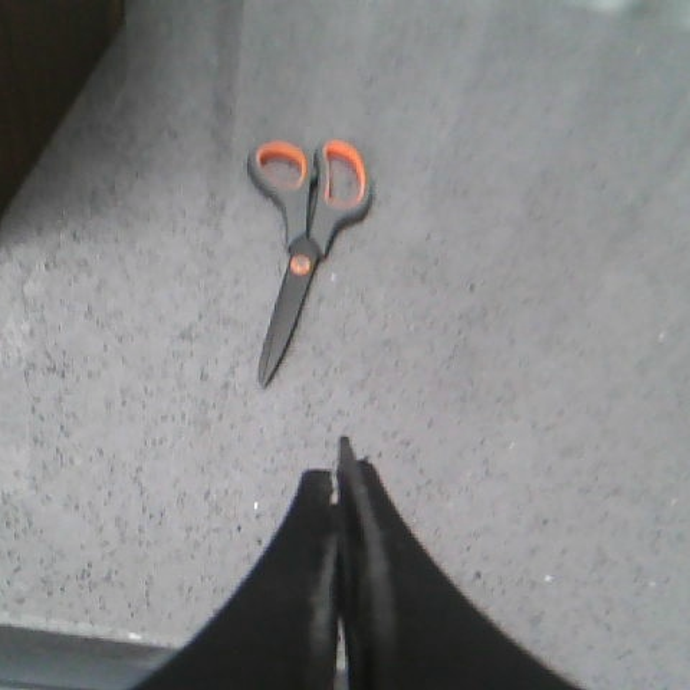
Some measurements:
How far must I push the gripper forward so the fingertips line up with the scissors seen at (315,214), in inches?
12.5 in.
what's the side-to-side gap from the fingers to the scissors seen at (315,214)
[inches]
0.5 in to the left.
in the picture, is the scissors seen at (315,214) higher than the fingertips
Yes.
